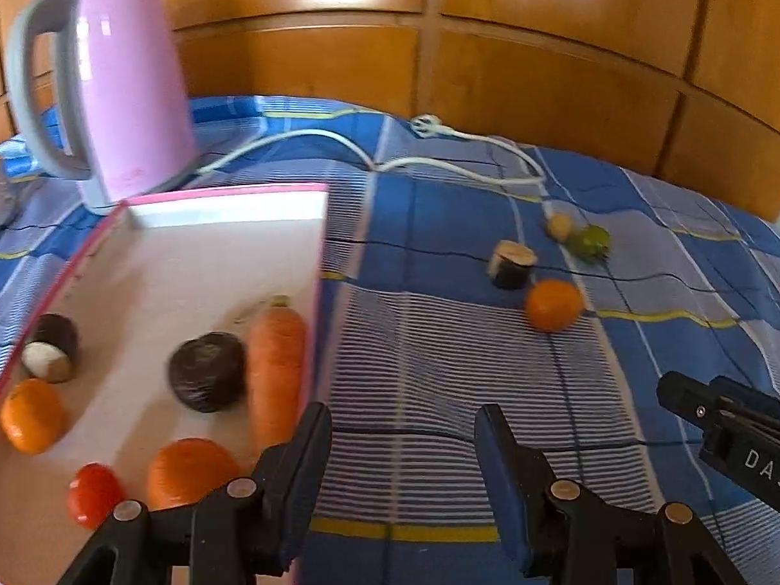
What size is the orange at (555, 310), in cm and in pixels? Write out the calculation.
Real size ≈ 3.2 cm
Edge pixels: (545, 279), (562, 329)
Apparent size = √((562 - 545)² + (329 - 279)²) = 53 px
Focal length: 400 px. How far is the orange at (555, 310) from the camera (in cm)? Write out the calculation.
Distance = focal length × real size / apparent size = 400 × 3.2 / 53 = 24.2 cm
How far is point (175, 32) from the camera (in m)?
0.373
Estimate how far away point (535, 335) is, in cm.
23.7
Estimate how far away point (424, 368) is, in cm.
20.9
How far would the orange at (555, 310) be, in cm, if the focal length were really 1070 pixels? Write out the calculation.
Distance = focal length × real size / apparent size = 1070 × 3.2 / 53 = 64.6 cm
